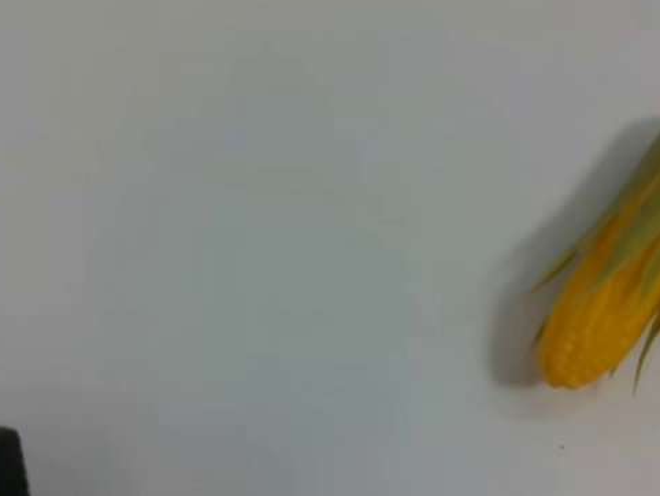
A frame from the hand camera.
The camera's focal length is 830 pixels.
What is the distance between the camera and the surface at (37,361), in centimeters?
38.3 centimeters.
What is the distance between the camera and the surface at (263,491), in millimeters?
359 millimeters.
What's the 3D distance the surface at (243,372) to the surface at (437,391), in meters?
0.092 meters.
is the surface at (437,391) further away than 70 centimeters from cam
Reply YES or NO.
NO.
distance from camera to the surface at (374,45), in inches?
19.0 inches.
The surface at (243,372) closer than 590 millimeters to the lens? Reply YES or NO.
YES.
